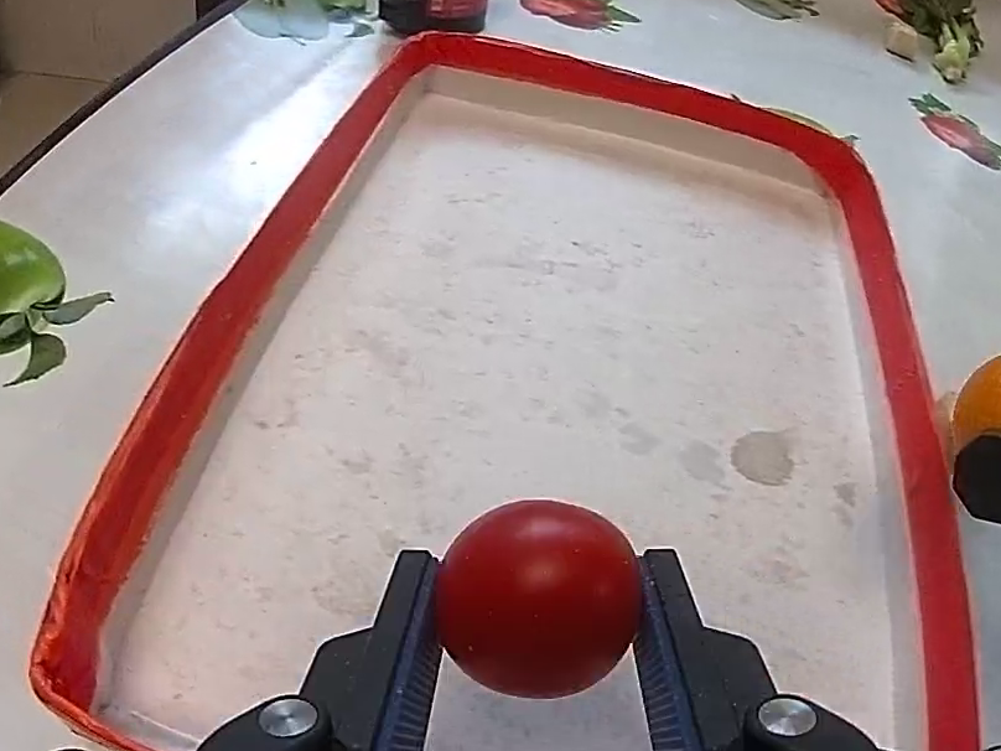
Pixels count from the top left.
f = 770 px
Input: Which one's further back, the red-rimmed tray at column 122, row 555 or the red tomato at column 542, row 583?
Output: The more distant is the red-rimmed tray.
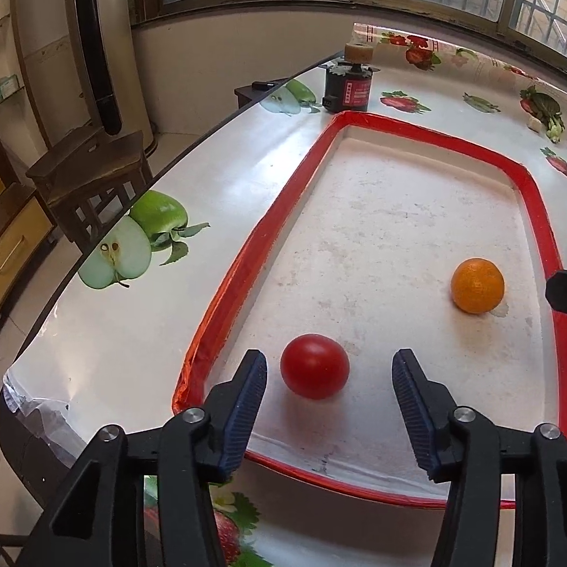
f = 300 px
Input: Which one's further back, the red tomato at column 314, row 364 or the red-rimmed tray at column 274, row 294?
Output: The more distant is the red-rimmed tray.
